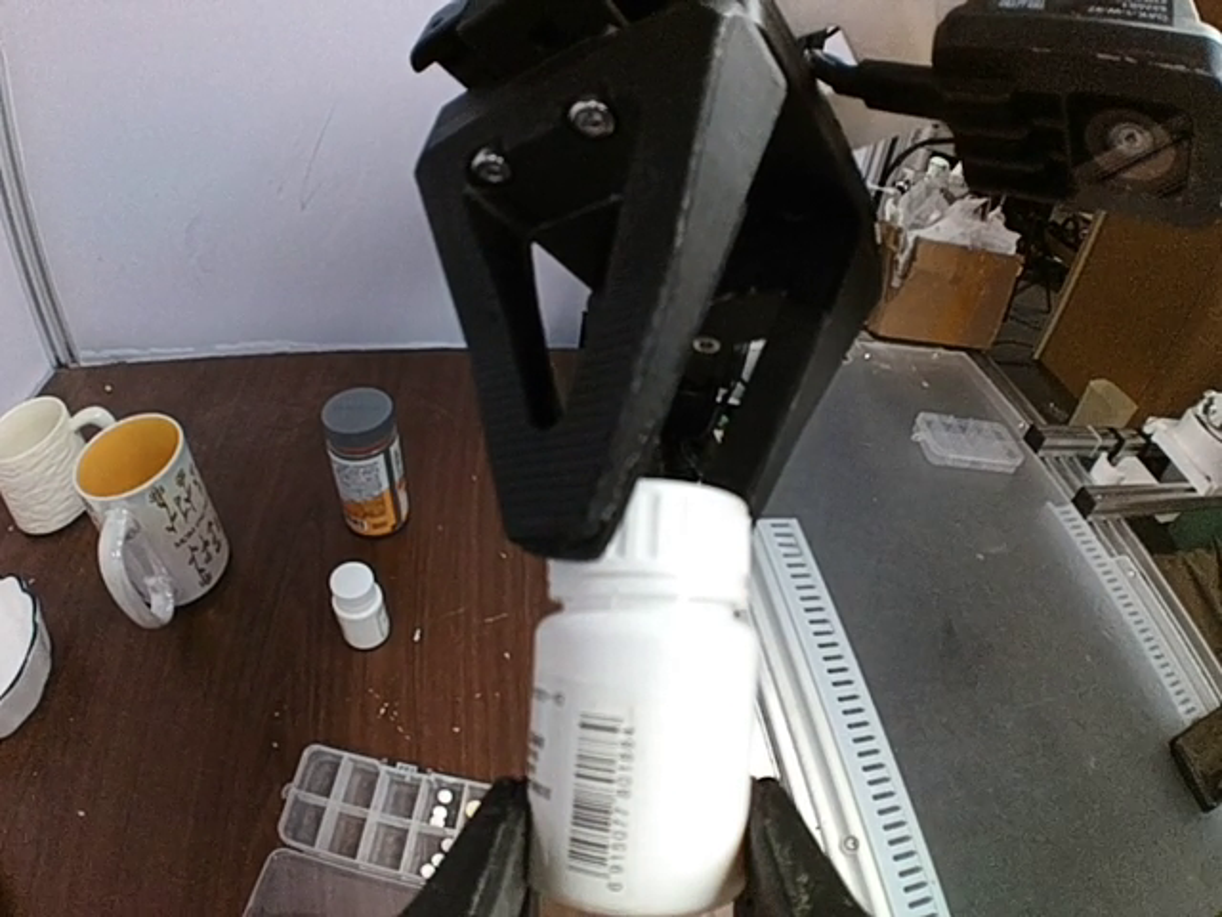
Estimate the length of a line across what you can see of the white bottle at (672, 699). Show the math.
Actual span ≈ 3.0 cm
Endpoints: (532, 692), (753, 704)
Span in the image = sqrt((753 - 532)^2 + (704 - 692)^2) = 221 px
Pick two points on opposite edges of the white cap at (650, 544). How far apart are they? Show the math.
Actual span ≈ 1.6 cm
Endpoints: (649, 596), (653, 479)
Span in the image = sqrt((653 - 649)^2 + (596 - 479)^2) = 117 px
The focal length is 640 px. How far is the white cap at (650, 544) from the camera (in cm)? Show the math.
Distance from the camera = focal length * actual span / span in the image = 640 * 1.6 / 117 = 8.8 cm
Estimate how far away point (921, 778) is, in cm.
37.6
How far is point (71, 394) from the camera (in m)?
0.544
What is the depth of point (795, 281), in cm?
11.6
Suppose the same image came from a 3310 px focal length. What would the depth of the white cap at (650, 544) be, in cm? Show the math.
Distance from the camera = focal length * actual span / span in the image = 3310 * 1.6 / 117 = 45.3 cm
